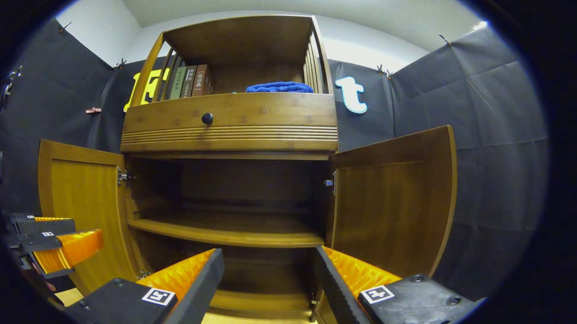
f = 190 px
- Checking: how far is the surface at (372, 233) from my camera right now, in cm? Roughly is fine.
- 25 cm
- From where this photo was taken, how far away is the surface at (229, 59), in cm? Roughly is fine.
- 75 cm
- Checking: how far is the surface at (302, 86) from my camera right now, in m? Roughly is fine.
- 0.50 m
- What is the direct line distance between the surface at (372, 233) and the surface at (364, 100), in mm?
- 1157 mm
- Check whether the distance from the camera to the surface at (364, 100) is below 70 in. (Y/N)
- Y
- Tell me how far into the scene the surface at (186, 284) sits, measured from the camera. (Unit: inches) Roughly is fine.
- 3 in
